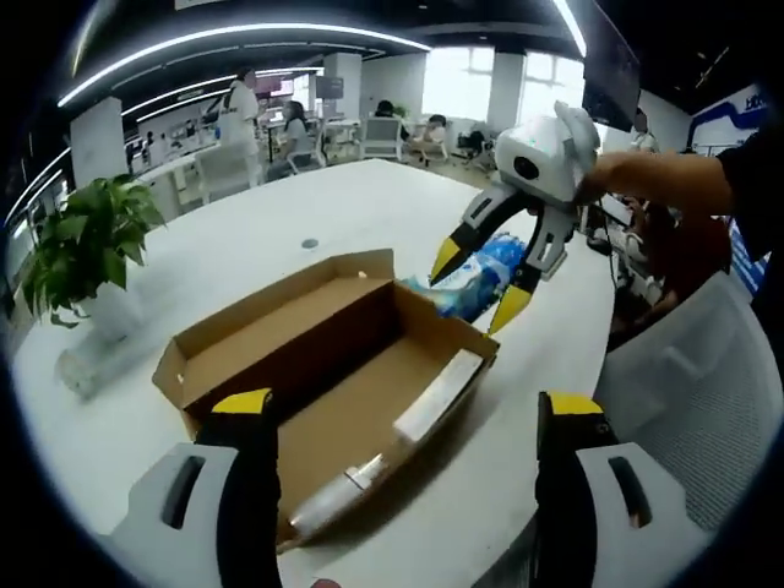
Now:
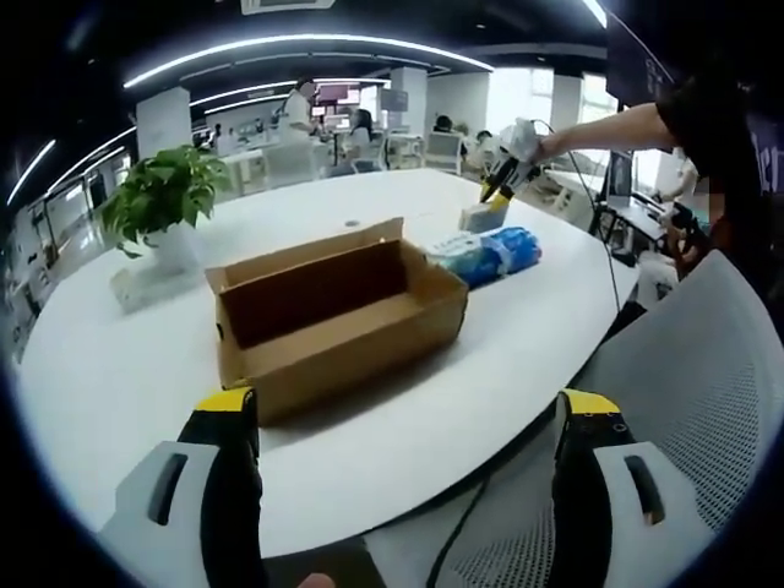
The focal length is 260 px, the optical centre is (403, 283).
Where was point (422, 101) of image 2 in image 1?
[356, 86]
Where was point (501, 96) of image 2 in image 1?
[439, 76]
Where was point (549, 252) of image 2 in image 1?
hidden
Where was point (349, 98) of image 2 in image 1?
[283, 89]
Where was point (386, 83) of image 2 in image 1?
[319, 71]
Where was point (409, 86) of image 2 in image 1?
[344, 72]
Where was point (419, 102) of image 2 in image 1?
[354, 87]
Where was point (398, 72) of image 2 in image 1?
[332, 59]
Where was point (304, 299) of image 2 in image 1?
[290, 382]
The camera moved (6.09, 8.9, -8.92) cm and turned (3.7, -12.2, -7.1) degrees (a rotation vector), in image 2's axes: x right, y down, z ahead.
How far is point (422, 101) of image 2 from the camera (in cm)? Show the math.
Same point in image 1: (356, 86)
Lens distortion: too large to triangulate
Depth by eye ≈ 550.3 cm
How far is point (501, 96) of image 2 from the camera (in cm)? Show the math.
Same point in image 1: (439, 76)
Lens distortion: too large to triangulate
Depth by eye ≈ 437.6 cm
